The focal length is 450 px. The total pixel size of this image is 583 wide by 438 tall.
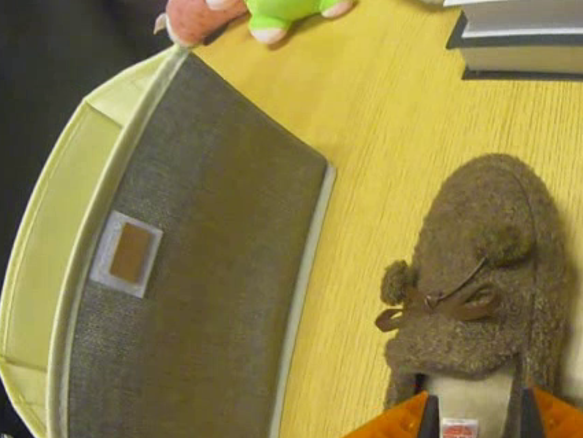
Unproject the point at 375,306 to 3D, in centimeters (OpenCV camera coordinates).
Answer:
(5.1, 6.4, 27.8)

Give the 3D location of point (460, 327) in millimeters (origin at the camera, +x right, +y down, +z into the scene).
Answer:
(68, 53, 173)

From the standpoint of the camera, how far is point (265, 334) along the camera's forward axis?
0.300m

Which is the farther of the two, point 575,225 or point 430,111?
point 430,111

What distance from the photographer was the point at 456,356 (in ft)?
0.543

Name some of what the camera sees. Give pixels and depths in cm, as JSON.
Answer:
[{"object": "storage box", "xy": [177, 282], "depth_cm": 25.4}]

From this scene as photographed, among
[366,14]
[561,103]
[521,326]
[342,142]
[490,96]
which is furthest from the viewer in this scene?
[366,14]

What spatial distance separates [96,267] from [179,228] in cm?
5.8

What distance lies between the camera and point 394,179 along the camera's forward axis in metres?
0.315

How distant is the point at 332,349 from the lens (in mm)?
286

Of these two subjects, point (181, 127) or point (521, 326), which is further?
point (181, 127)

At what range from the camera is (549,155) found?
24.1cm

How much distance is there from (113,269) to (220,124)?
4.67 inches

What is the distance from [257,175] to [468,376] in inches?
7.81

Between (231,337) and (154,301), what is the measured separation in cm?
6.2

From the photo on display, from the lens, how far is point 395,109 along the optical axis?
1.143 feet

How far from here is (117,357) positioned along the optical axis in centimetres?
22.0

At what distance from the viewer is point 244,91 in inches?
20.91
